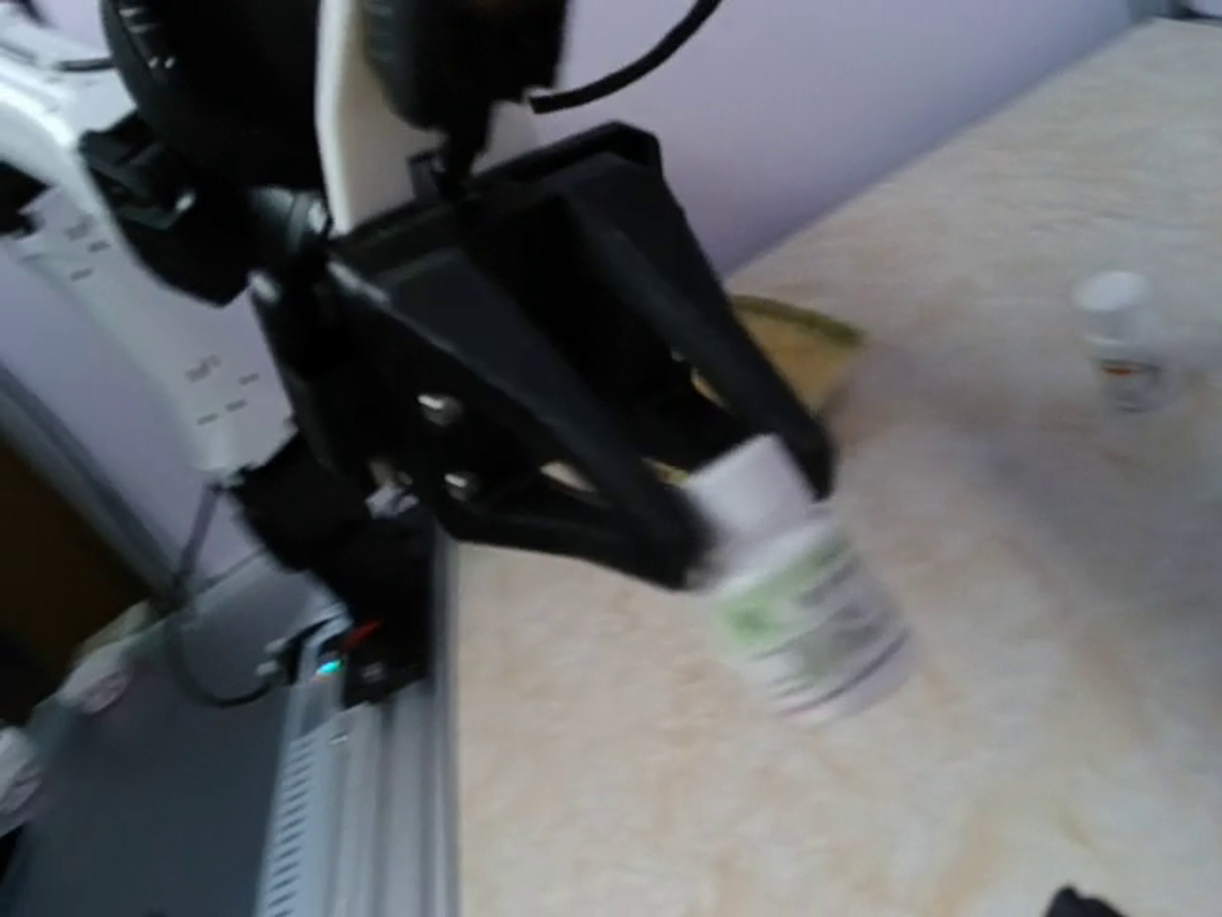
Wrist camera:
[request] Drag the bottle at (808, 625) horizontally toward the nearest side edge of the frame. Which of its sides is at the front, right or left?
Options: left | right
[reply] right
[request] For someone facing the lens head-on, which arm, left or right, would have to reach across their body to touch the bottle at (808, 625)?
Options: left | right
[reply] right
